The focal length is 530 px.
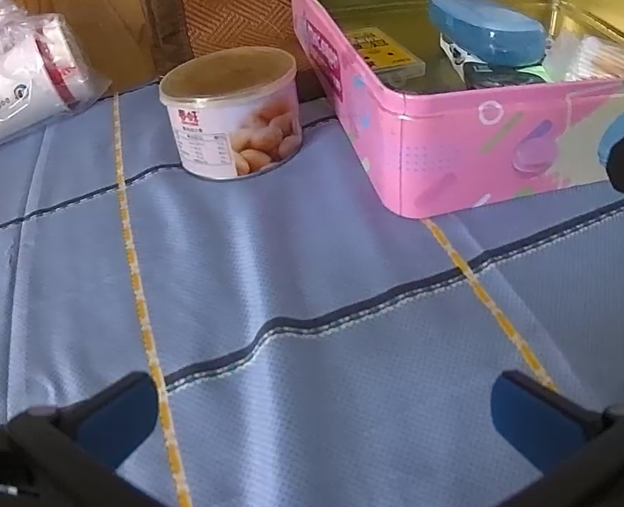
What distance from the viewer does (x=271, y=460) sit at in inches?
7.45

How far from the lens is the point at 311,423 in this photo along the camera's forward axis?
0.653 ft

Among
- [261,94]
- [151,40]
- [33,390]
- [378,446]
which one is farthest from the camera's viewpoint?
[151,40]

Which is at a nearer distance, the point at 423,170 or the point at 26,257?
the point at 423,170

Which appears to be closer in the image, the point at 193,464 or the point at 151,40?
the point at 193,464

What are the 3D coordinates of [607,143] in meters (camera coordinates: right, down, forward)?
(0.166, -0.062, 0.263)

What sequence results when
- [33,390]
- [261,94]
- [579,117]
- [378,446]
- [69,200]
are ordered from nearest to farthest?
[378,446] < [33,390] < [579,117] < [261,94] < [69,200]

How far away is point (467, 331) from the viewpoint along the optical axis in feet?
0.729

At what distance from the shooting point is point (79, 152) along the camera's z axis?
377mm

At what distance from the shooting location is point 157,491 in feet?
0.600

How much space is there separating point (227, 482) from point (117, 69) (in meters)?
0.454

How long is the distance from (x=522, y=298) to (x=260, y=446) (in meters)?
0.133

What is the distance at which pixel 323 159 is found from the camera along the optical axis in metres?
0.325

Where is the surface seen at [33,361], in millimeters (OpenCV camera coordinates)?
(-136, 53, 231)

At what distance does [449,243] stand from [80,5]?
43.8 centimetres

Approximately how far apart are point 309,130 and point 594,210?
190 millimetres

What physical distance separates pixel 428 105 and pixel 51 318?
0.213 metres

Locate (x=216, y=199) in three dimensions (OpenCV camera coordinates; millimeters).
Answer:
(-56, -31, 306)

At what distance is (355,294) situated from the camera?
243 mm

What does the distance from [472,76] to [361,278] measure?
16.3 centimetres

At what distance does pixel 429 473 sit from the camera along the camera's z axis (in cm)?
17.9

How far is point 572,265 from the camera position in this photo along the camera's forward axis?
24.2 centimetres

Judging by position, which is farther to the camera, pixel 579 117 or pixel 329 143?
pixel 329 143
